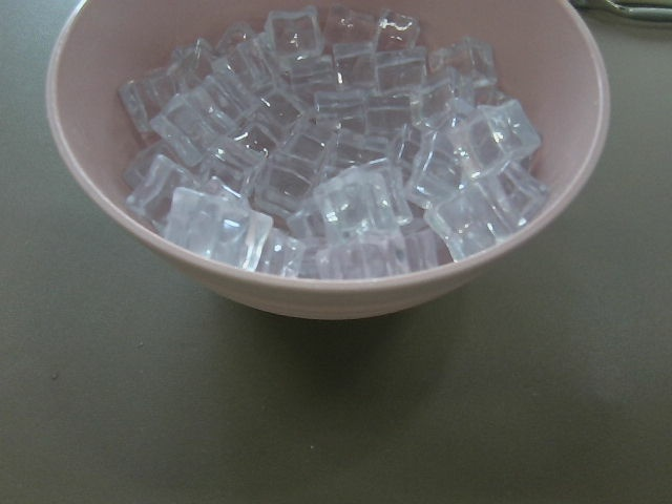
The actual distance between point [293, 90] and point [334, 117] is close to 23 mm.
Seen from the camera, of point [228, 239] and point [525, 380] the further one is point [525, 380].
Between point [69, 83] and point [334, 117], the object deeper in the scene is point [334, 117].
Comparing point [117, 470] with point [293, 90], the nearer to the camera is point [117, 470].
